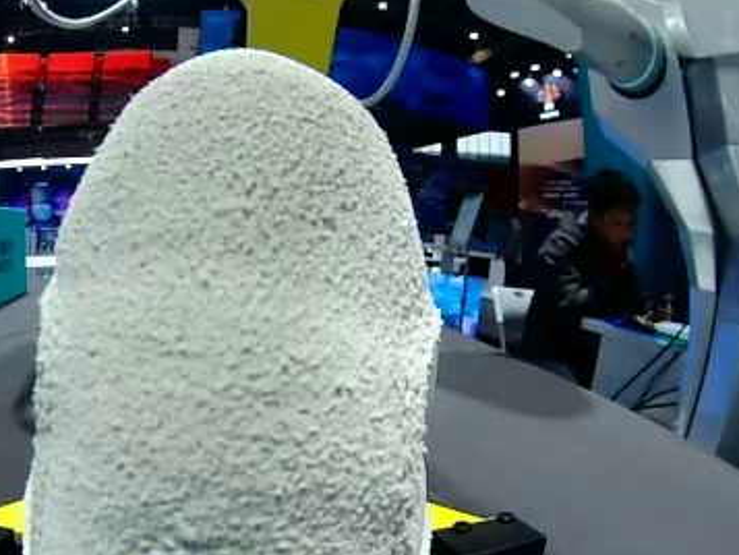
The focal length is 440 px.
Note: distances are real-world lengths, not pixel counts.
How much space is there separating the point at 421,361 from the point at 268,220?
3.0 centimetres

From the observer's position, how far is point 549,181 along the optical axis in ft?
14.708

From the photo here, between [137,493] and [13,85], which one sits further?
[13,85]

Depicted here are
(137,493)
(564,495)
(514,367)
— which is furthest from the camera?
(514,367)

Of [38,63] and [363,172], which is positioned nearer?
[363,172]

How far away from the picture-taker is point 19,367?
0.810 ft

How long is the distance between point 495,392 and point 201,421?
0.328 meters

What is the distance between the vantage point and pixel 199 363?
0.166 feet

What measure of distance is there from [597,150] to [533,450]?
2.320 meters

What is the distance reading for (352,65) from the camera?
7.722 feet

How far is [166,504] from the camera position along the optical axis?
44 millimetres

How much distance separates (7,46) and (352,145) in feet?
20.889

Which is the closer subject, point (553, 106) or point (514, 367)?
point (514, 367)

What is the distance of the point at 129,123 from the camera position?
59mm

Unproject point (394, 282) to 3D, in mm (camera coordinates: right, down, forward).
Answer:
(4, 1, 66)

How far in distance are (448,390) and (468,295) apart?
8.229ft

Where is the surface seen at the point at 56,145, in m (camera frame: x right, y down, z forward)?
(-3.645, -1.794, 4.217)

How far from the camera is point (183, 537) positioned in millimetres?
43

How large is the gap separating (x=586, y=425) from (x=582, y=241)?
127.0 cm

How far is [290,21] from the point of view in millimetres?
95

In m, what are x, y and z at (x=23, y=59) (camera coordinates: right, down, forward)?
(-3.996, -3.049, 3.773)

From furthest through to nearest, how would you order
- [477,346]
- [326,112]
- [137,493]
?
[477,346] > [326,112] > [137,493]

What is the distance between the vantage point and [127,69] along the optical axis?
458.6 centimetres
